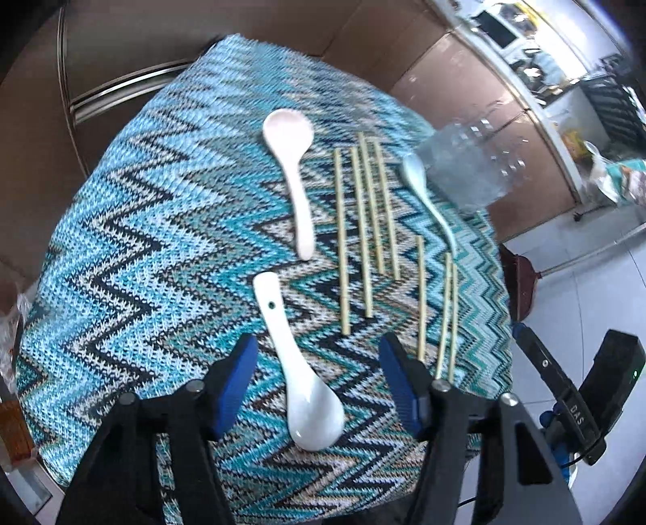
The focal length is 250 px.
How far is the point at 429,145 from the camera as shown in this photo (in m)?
0.300

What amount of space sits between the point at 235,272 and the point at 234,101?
0.640 ft

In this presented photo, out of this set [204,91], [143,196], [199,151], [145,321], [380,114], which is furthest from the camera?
[380,114]

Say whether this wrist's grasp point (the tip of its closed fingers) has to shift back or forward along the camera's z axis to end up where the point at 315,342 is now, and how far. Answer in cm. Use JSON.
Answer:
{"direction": "forward", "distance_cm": 4.1}

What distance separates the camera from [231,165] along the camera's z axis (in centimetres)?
18.6

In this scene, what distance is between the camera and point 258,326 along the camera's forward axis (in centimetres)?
15.7

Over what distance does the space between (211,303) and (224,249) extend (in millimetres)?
39

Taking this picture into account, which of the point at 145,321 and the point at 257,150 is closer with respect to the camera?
the point at 145,321

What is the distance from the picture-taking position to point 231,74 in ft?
0.731

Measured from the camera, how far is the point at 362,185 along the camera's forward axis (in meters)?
0.248

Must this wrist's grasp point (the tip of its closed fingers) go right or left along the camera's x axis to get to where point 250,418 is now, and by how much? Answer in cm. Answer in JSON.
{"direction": "left", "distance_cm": 4.4}

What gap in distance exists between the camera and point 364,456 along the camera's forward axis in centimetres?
15.4

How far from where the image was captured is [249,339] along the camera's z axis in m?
0.105

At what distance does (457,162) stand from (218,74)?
1.096 ft

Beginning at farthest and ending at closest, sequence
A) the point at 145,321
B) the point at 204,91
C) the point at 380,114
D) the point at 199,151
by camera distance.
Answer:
1. the point at 380,114
2. the point at 204,91
3. the point at 199,151
4. the point at 145,321

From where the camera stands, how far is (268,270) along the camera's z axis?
0.173 meters

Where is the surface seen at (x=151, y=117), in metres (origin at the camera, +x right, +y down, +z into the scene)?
(-0.159, -0.145, 0.159)

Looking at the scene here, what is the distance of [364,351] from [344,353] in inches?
0.76

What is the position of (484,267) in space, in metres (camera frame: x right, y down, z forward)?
(0.265, -0.006, 0.337)

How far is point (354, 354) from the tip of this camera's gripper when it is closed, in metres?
0.065

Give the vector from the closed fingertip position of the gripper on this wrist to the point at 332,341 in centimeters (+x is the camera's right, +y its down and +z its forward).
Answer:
(1.0, 1.7, 4.7)

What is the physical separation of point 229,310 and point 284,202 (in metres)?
0.098

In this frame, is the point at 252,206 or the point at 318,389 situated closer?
the point at 318,389

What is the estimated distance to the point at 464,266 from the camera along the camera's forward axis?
0.302 metres

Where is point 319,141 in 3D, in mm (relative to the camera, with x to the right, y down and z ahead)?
(0, -143, 245)

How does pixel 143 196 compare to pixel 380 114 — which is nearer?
pixel 143 196

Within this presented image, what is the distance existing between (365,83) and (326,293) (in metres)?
0.406
